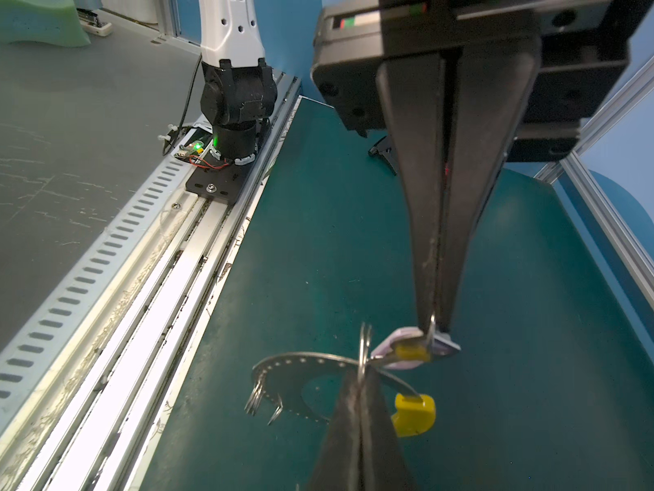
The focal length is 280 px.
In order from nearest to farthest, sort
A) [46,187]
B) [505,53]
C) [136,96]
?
[505,53]
[46,187]
[136,96]

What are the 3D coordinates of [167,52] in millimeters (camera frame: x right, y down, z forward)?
(-323, -369, 569)

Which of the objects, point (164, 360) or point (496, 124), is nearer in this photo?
point (496, 124)

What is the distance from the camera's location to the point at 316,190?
46.3 centimetres

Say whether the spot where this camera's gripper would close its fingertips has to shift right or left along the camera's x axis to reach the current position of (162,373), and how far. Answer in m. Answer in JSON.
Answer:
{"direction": "left", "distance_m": 0.163}

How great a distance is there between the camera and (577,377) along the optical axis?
1.256 feet

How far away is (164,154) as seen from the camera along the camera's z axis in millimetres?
427

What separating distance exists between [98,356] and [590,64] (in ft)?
1.267

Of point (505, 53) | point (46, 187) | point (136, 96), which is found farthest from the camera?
point (136, 96)

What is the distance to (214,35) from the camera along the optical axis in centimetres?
30.6

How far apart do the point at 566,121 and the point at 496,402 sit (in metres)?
0.356

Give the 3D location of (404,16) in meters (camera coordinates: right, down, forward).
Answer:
(0.025, -0.069, 0.082)

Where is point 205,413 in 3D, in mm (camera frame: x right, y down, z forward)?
(-110, 144, 278)

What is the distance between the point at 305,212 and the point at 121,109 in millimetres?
330

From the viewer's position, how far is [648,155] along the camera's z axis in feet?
1.613

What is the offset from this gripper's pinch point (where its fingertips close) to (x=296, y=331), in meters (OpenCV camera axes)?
(-0.043, 0.049, 0.237)

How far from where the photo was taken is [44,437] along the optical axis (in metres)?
0.251

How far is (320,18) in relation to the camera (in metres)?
0.097

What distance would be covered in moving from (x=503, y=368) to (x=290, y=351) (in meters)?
0.287

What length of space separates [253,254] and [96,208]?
0.189 m

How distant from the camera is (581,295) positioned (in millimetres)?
478

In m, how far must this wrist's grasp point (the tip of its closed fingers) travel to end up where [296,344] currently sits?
0.240

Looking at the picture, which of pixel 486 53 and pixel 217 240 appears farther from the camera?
pixel 217 240

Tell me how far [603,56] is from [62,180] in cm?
50.4

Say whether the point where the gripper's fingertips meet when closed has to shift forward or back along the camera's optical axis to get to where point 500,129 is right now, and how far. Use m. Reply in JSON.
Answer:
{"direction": "back", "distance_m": 0.027}

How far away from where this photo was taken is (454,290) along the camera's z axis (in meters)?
0.080

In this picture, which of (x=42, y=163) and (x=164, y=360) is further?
(x=42, y=163)
